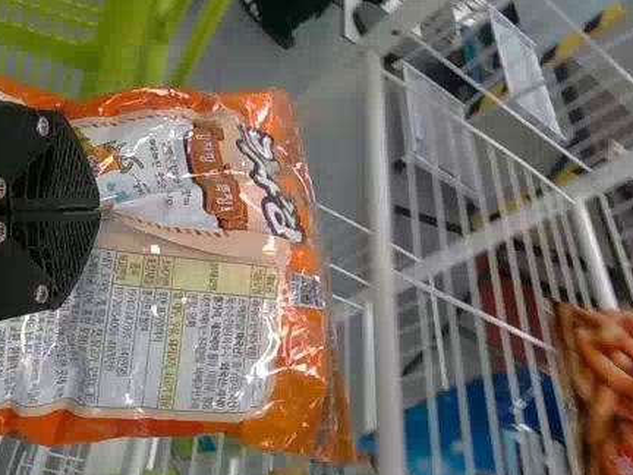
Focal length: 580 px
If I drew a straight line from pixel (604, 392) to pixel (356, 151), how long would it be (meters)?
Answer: Estimated: 1.741 m.
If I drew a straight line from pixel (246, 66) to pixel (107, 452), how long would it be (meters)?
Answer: Estimated: 1.441 m.
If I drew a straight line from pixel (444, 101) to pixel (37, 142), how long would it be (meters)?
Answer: Estimated: 2.535 m.
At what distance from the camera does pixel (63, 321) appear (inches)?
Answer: Looks like 6.6 in.
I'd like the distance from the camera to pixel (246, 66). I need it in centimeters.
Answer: 185.5 cm from the camera.
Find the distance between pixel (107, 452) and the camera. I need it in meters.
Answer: That's 0.660 m.
